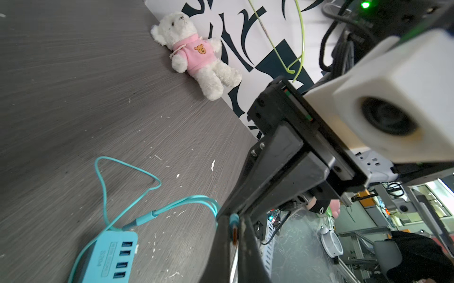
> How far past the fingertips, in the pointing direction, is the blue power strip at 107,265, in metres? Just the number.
0.046
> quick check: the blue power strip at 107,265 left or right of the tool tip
left
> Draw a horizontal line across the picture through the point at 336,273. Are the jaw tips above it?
yes
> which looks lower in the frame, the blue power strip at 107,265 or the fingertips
the blue power strip at 107,265
